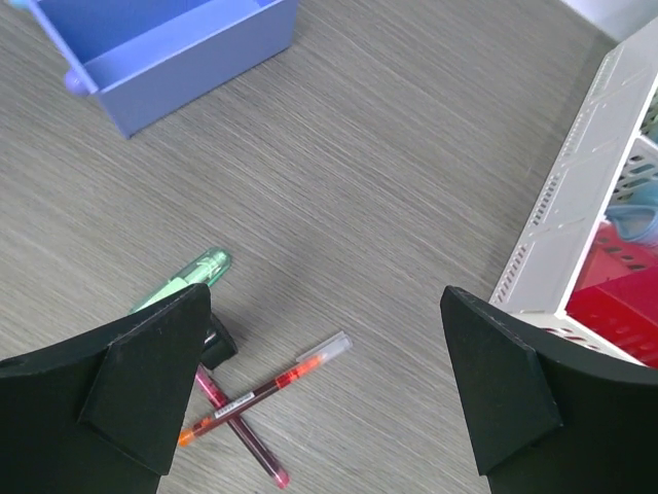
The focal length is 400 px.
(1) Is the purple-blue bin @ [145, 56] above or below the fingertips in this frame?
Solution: Above.
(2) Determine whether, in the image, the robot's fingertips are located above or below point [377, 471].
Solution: Above.
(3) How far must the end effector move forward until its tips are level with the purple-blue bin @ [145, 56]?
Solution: 25.4 centimeters.
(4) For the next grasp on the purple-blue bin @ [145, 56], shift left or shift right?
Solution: Left.
